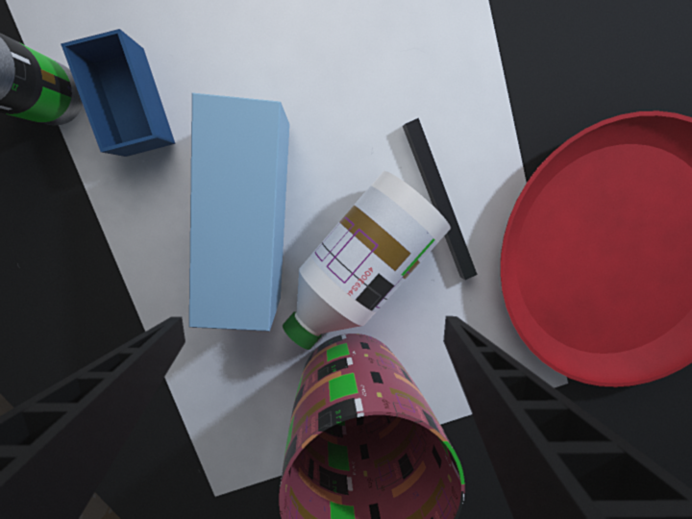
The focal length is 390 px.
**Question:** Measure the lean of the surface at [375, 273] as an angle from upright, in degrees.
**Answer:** Approx. 80 deg.

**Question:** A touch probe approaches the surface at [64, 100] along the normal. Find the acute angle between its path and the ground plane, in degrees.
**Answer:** Approx. 0 deg.

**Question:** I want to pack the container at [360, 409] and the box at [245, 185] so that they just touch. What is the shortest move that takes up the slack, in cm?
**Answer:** Approx. 5 cm.

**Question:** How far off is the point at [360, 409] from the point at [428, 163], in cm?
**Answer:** Approx. 20 cm.

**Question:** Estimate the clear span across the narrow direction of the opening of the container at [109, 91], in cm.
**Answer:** Approx. 4 cm.

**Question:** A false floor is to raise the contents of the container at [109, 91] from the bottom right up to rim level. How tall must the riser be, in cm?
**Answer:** Approx. 4 cm.

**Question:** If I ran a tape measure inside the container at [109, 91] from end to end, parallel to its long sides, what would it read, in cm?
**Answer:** Approx. 7 cm.

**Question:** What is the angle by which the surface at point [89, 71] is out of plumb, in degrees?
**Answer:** Approx. 0 deg.

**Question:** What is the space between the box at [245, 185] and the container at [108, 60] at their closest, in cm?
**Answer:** Approx. 4 cm.

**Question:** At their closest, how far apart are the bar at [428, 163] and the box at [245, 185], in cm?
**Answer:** Approx. 9 cm.

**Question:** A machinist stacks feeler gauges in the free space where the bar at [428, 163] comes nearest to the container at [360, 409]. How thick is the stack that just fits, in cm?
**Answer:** Approx. 9 cm.

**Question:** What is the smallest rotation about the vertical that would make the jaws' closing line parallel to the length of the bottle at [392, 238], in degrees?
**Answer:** Approx. 49 deg.

